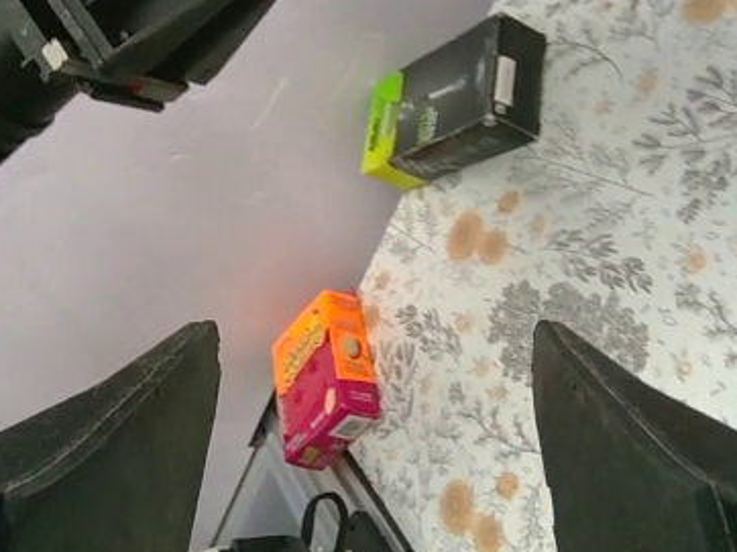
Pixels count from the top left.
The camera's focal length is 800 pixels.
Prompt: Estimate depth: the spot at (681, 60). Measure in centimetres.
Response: 53.3

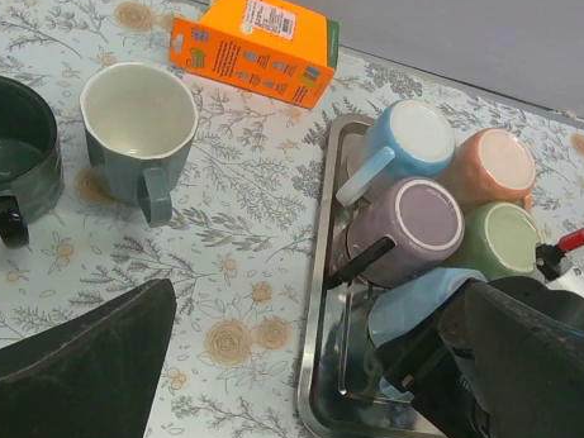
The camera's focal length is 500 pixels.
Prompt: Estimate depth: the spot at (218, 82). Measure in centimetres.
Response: 53.9

